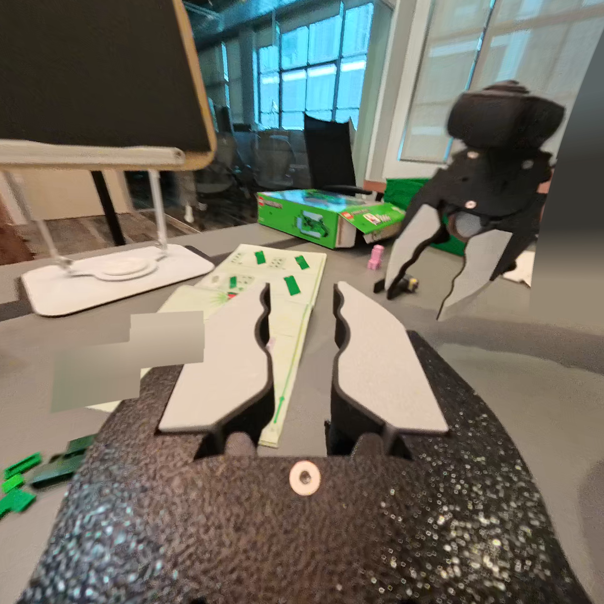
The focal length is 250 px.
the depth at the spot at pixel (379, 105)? 364.2 centimetres
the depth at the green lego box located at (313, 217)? 55.2 centimetres
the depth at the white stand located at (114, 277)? 36.7 centimetres
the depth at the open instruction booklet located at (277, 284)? 39.3 centimetres
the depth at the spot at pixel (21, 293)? 33.0 centimetres
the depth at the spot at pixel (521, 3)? 267.9 centimetres
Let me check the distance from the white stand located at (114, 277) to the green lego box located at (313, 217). 38.0 centimetres
